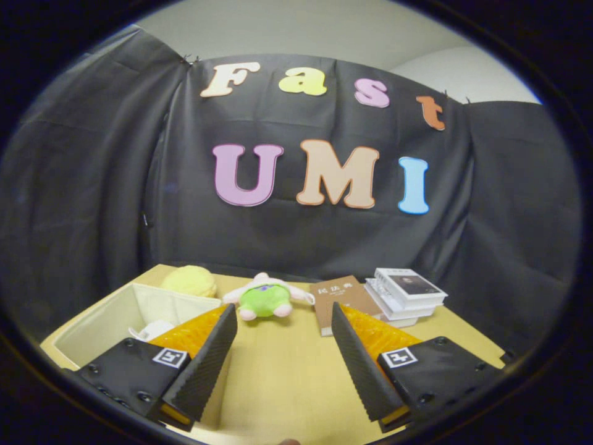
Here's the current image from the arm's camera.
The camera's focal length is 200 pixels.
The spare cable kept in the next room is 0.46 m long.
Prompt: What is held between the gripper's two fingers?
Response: Nothing is held between the gripper's fingers.

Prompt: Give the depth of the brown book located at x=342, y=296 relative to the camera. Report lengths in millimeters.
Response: 563

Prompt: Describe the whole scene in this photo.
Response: A two-fingered gripper with black and orange fingers reaches over a light wooden table. On the table are a pale bin, a yellow round plush, a green, pink and white soft toy, a brown book and a stack of white items. Behind it, black cloth is hung with colourful letters spelling "Fast UMI".

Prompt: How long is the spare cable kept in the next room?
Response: The spare cable is 0.46 m long.

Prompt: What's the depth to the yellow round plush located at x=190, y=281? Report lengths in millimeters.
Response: 478

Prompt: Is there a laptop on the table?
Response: No, there isn't.

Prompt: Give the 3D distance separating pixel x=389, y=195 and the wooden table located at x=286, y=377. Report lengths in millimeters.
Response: 903

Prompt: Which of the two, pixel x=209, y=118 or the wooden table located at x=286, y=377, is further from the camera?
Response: pixel x=209, y=118

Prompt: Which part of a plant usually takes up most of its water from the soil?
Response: The roots usually take up most of a plant's water.

